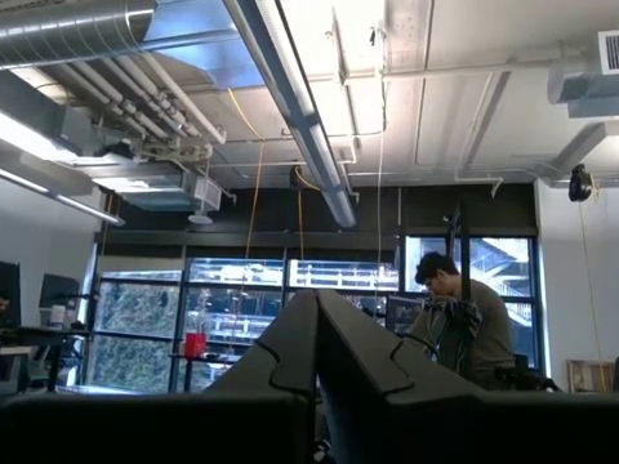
* **lens-to-pixel x=217, y=99 distance:** 363 cm
* **measured depth of pixel x=521, y=148:** 414 cm
* **farther of pixel x=343, y=355 and pixel x=164, y=159:** pixel x=164, y=159
* **direct distance pixel x=343, y=355–pixel x=436, y=50:** 330 cm
* **pixel x=436, y=50 or pixel x=121, y=94 in front:** pixel x=436, y=50
